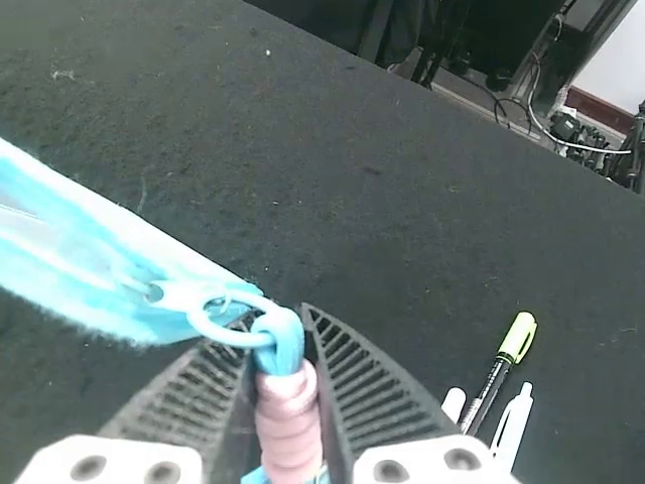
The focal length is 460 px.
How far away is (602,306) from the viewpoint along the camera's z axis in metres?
0.342

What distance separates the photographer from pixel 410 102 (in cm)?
42.4

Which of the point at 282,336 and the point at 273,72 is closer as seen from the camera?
the point at 282,336

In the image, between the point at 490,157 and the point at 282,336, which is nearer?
the point at 282,336

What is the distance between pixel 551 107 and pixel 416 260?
1.396 m

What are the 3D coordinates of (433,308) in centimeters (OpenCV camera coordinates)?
(8.4, 5.0, 32.7)

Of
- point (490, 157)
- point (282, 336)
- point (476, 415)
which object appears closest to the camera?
point (282, 336)

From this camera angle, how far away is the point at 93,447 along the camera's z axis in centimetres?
7.6

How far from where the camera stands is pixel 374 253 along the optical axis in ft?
1.127

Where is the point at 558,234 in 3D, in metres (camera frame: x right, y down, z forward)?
(0.195, -0.003, 0.369)

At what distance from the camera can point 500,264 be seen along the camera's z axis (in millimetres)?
350

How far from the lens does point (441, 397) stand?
0.976ft

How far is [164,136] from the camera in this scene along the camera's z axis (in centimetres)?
37.6

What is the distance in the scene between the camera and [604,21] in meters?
1.296

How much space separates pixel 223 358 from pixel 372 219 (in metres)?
0.264

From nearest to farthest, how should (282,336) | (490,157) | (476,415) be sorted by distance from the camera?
1. (282,336)
2. (476,415)
3. (490,157)

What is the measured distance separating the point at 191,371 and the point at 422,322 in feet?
0.806

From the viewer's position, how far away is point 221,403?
0.092m

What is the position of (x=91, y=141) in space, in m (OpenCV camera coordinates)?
(-0.179, -0.077, 0.366)

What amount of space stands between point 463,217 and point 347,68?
0.184 metres

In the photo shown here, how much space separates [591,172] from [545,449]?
244mm

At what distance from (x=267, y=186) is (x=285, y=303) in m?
0.099

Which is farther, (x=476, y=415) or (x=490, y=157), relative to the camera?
(x=490, y=157)
